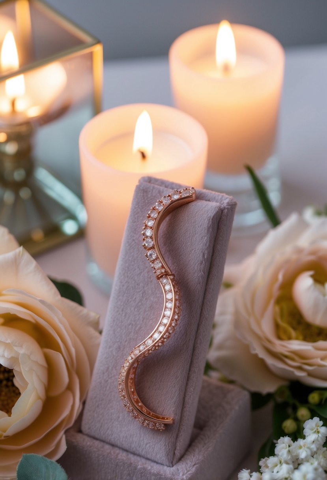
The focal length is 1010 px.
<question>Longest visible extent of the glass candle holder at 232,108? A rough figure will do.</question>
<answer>That's around 9 centimeters.</answer>
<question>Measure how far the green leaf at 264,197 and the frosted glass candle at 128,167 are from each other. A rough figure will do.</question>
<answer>Estimated: 6 centimeters.</answer>
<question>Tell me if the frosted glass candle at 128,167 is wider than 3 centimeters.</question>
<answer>yes</answer>
